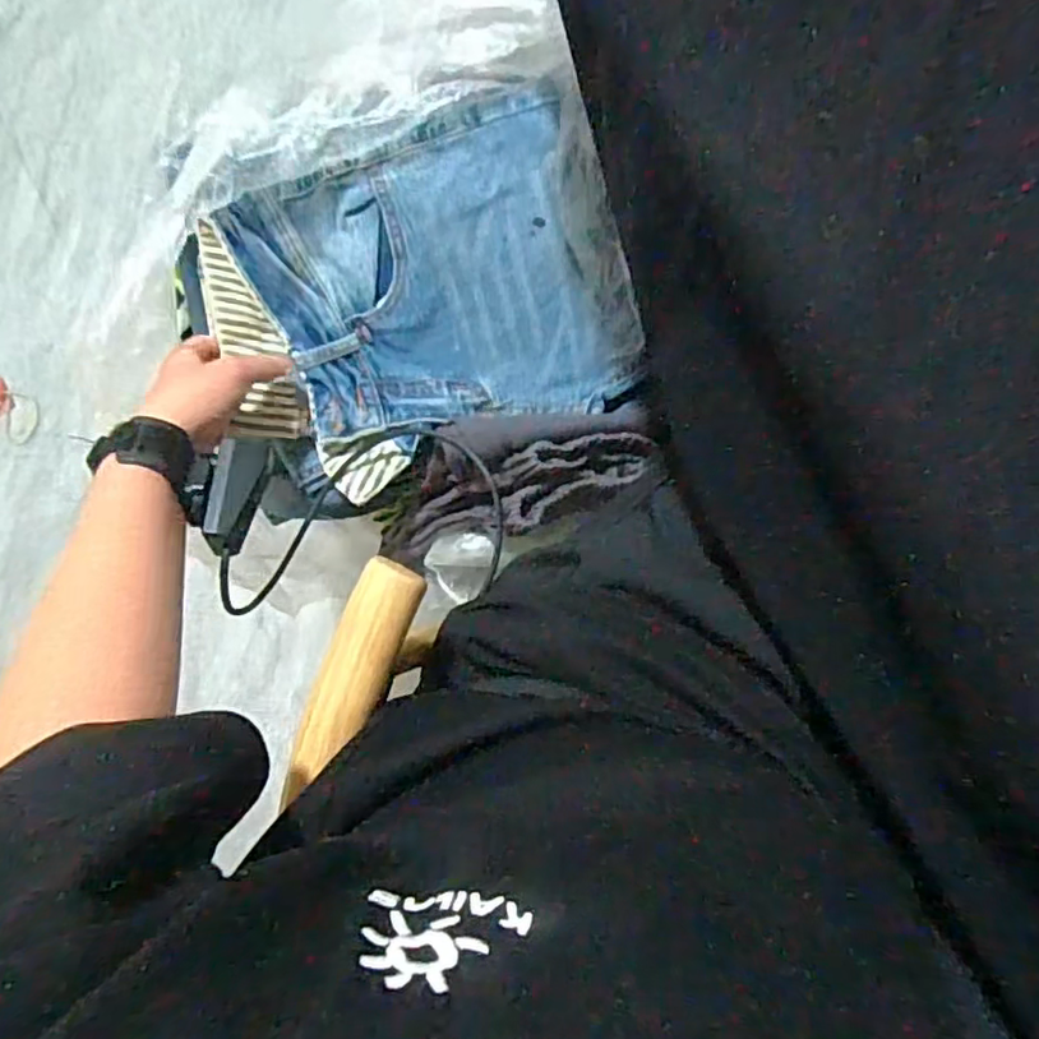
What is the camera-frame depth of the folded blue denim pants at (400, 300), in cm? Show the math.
Opposite edges: (266, 312), (599, 166)
True span parallel to the image plane ~ 27.8 cm
Span in the image = sqrt((599 - 266)**2 + (312 - 166)**2) = 364 px
Focal length ~ 770 px
Distance = focal length * true span / span in the image = 770 * 27.8 / 364 = 58.8 cm
